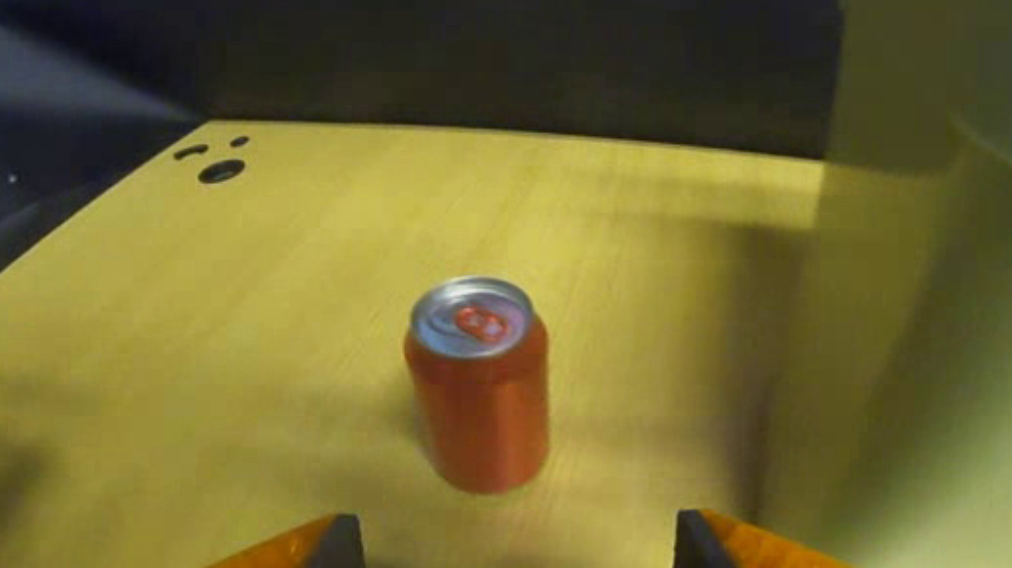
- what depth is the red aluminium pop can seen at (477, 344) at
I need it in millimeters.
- Its depth is about 250 mm.
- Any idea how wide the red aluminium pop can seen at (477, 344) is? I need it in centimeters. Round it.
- Maybe 6 cm.
